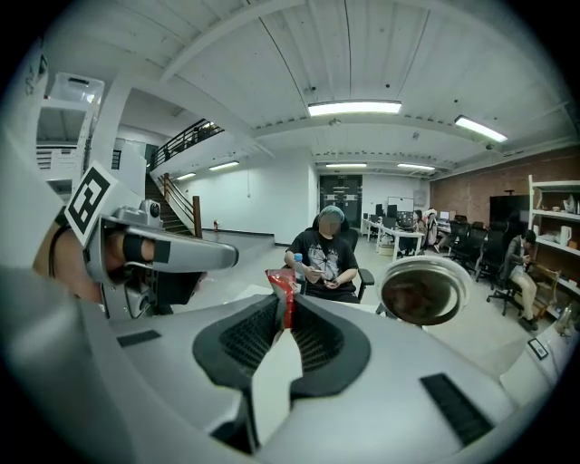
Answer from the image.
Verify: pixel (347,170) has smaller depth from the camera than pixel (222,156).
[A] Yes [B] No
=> [B] No
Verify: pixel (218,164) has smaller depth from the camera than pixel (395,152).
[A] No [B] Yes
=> [A] No
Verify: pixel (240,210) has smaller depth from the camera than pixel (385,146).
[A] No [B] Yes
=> [A] No
